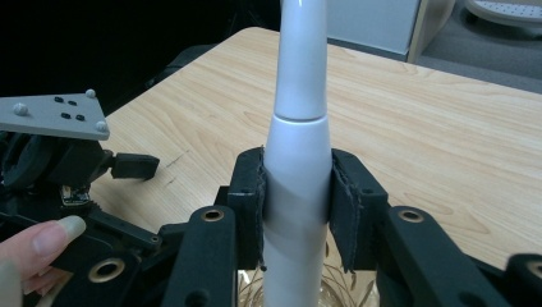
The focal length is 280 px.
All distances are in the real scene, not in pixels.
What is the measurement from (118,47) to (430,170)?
4.384 feet

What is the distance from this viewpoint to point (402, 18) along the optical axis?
3.821ft

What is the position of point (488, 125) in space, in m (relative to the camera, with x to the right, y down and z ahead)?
(0.212, -0.026, 0.267)

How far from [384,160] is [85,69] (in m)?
1.28

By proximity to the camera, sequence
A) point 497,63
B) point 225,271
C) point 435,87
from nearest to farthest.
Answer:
point 225,271 → point 435,87 → point 497,63

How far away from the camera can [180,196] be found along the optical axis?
0.27 m

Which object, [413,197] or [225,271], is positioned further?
[413,197]

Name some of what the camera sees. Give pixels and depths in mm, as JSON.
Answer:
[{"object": "white toothbrush handle", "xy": [297, 168], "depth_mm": 84}]

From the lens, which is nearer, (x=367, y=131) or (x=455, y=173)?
(x=455, y=173)

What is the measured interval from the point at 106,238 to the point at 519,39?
1792 mm

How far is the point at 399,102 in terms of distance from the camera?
1.004ft

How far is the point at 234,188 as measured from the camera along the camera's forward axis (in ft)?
0.25

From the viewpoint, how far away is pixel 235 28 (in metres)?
1.31

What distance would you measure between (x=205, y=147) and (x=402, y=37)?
1.23 meters

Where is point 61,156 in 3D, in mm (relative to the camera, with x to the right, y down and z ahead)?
(-118, 2, 156)

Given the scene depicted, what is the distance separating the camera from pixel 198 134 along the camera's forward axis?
0.32 meters

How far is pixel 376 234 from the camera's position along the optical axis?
0.242 ft

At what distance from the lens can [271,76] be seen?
37.6 cm
